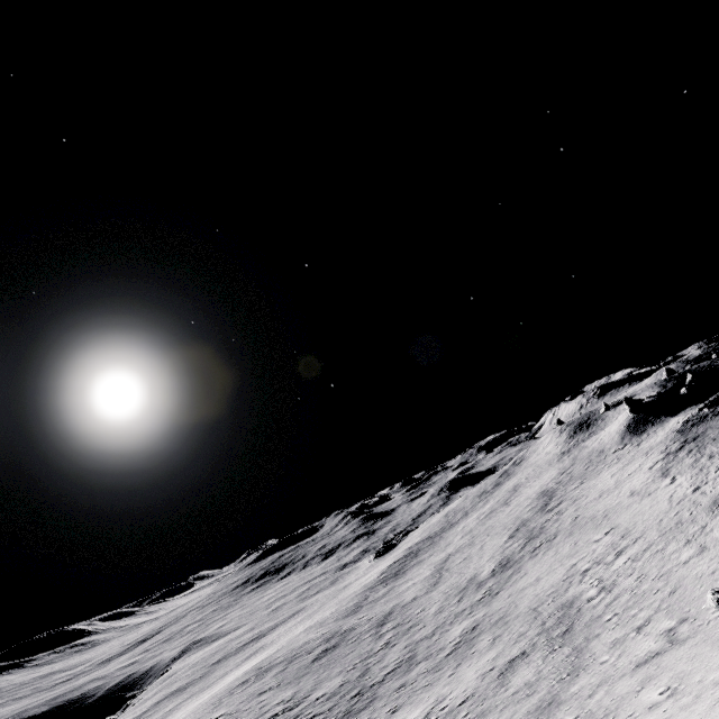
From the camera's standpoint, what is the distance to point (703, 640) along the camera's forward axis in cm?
1445

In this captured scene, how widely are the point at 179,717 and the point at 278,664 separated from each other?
15904mm

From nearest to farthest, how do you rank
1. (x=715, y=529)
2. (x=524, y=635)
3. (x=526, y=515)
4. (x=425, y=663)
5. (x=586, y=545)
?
1. (x=715, y=529)
2. (x=524, y=635)
3. (x=425, y=663)
4. (x=586, y=545)
5. (x=526, y=515)

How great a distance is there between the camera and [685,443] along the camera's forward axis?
135ft

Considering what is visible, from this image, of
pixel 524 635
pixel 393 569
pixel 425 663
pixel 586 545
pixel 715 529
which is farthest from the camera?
pixel 393 569

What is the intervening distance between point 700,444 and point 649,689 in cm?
3502

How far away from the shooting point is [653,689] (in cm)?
1346

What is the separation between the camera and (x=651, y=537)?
26.3 metres

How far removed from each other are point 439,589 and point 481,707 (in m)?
26.0

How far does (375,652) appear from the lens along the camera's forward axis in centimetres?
3481

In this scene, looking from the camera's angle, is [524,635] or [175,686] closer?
[524,635]

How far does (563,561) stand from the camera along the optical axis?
104 feet

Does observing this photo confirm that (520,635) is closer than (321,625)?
Yes

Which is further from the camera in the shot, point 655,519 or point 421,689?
point 655,519

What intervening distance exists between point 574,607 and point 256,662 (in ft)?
170

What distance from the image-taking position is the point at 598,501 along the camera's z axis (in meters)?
39.9

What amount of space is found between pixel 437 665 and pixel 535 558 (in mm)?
14869

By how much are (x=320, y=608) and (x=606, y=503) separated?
6409cm

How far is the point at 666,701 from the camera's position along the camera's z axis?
12.5m

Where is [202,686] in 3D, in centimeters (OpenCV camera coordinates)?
(-2753, 5753, 6316)

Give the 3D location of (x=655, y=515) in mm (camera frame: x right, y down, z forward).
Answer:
(23918, 12572, 29047)

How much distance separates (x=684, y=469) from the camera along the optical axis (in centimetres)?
3384

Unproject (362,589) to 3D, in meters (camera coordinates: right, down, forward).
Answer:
(0.52, 42.86, 67.06)
